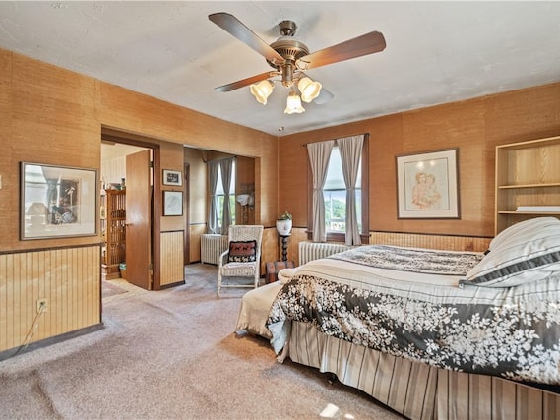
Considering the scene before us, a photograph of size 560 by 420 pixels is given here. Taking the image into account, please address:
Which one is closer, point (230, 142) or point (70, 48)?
point (70, 48)

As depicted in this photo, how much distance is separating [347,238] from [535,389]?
9.47 ft

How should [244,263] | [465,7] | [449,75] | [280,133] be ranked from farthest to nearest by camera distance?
[280,133] > [244,263] > [449,75] > [465,7]

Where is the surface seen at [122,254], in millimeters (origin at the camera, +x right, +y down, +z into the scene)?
(-2865, 809, 5324)

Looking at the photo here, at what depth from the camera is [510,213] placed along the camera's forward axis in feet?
9.67

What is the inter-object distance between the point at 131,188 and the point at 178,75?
8.70 feet

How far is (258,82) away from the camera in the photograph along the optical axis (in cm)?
214

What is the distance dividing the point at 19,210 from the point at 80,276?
2.54ft

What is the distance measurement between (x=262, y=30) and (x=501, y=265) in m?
2.13

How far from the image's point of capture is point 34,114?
8.46 feet

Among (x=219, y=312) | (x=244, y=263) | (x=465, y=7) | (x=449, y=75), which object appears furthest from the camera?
(x=244, y=263)

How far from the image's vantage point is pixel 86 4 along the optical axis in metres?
1.85

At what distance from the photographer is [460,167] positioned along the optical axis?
3.34 metres

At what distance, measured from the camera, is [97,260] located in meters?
2.97

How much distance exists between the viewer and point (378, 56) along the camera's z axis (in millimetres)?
2393

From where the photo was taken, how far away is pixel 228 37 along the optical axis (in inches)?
84.8

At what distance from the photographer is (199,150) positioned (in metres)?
6.50

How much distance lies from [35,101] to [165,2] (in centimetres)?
166

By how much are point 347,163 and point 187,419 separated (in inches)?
140

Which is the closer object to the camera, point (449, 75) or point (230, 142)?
point (449, 75)

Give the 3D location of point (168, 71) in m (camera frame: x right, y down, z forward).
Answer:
(-1.04, -1.31, 2.73)

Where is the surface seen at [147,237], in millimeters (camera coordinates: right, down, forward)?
(-2012, 419, 4417)

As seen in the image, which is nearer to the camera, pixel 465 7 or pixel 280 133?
pixel 465 7
